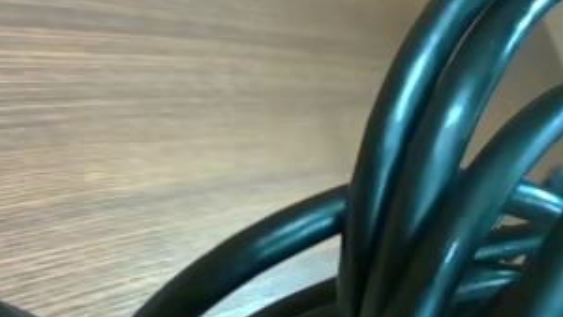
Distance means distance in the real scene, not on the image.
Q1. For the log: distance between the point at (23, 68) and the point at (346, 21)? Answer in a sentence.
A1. Measured point to point, the point at (23, 68) and the point at (346, 21) are 28.2 centimetres apart.

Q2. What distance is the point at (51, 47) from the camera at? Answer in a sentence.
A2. The distance between the lens and the point at (51, 47) is 34.1 centimetres.

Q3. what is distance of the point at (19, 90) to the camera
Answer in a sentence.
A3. From the lens, the point at (19, 90) is about 31.9 centimetres away.

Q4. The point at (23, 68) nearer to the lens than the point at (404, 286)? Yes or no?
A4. No.

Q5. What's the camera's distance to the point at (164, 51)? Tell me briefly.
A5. The point at (164, 51) sits 38.8 centimetres from the camera.

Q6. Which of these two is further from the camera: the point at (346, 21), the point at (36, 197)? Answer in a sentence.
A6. Of the point at (346, 21) and the point at (36, 197), the one with the larger depth is the point at (346, 21).

